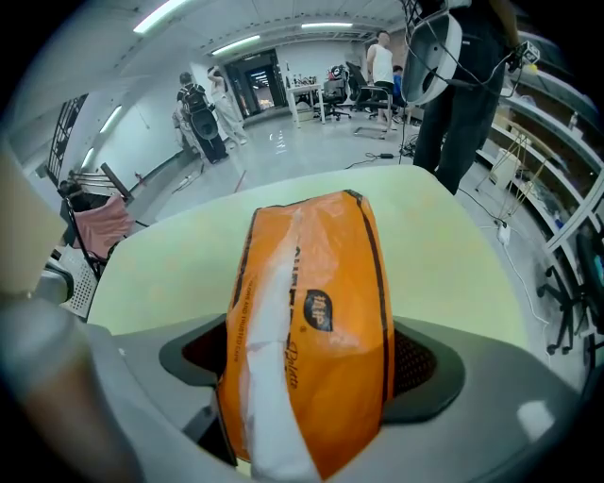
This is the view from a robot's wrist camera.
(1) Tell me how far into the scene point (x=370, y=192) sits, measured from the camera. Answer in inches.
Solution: 7.3 inches
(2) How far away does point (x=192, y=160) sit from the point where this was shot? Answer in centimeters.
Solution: 271.6 centimeters
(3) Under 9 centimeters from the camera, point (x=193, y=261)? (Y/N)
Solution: N
